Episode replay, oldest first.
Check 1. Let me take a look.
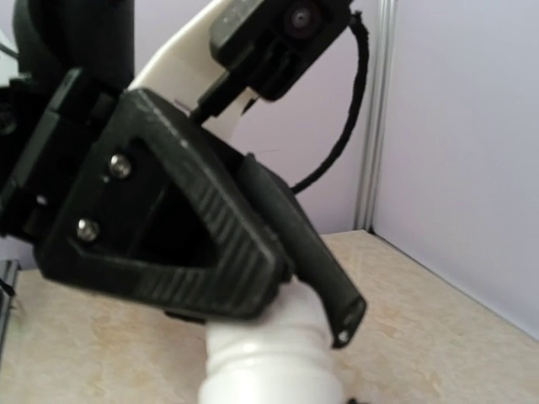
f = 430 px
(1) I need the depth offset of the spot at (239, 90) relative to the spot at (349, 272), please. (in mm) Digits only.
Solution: -593
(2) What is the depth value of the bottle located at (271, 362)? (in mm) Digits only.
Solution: 82
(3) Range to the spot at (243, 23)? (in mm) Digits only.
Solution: 139
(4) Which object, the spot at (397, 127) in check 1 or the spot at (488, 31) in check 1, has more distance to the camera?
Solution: spot at (397, 127) in check 1
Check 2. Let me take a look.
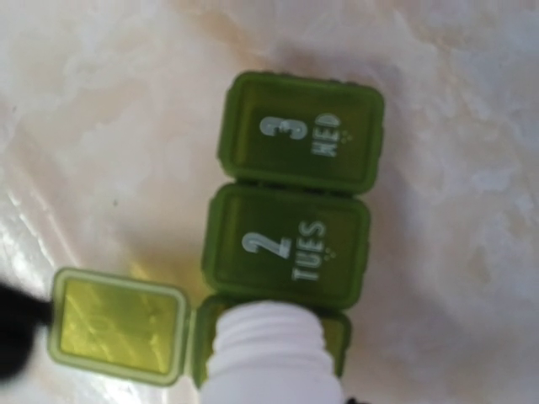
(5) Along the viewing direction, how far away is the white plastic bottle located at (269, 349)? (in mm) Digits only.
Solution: 86
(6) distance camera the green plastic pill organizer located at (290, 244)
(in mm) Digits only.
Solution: 106
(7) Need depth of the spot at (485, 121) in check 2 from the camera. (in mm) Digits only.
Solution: 129
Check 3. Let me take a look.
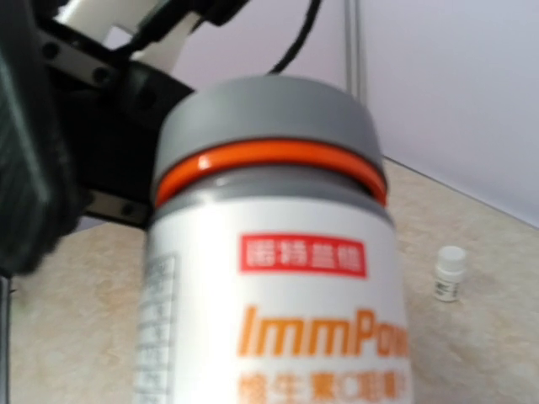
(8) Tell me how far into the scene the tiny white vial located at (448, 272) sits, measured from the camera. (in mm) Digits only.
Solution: 447
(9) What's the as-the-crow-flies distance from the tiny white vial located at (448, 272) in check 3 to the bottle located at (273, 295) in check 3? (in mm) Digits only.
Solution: 443
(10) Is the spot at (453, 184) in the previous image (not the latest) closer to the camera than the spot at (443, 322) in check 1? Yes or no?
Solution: yes
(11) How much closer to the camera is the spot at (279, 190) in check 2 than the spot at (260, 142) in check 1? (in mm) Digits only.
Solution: 736
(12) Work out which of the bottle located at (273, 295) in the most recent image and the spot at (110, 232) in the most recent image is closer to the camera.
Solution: bottle located at (273, 295) in the most recent image
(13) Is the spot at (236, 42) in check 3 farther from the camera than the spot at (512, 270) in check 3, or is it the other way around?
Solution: spot at (236, 42) in check 3
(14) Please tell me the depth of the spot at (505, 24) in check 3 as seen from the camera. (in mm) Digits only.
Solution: 559
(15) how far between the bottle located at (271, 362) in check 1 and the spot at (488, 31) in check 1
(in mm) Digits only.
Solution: 741
